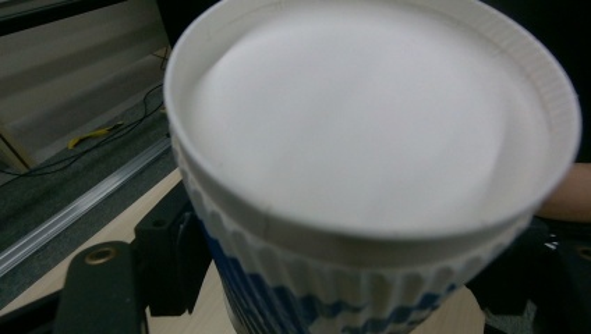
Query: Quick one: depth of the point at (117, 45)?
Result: About 63.8 inches.
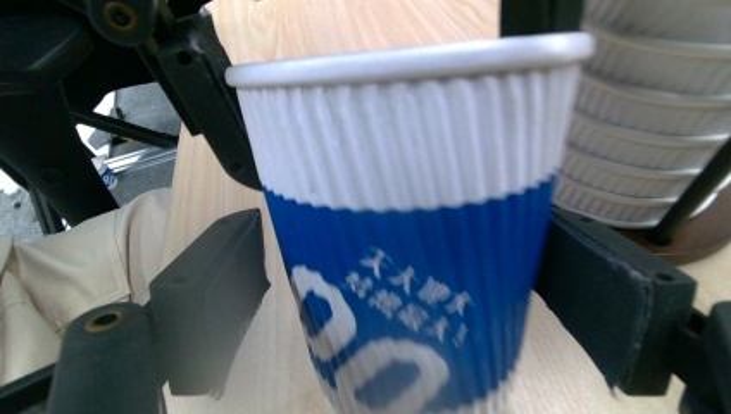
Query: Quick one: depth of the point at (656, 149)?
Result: About 4.8 inches.
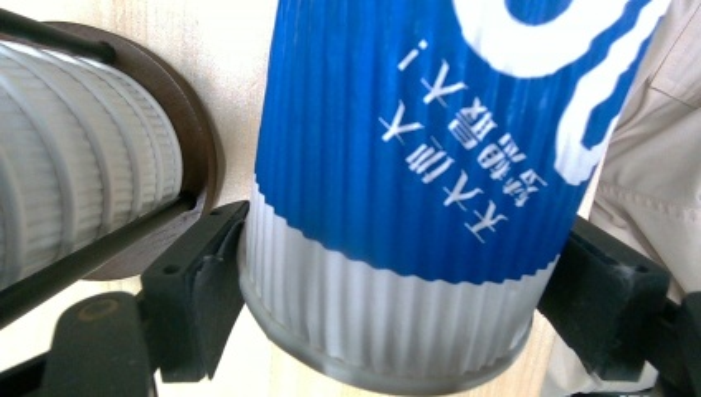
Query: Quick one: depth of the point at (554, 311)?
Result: About 2.9 inches.
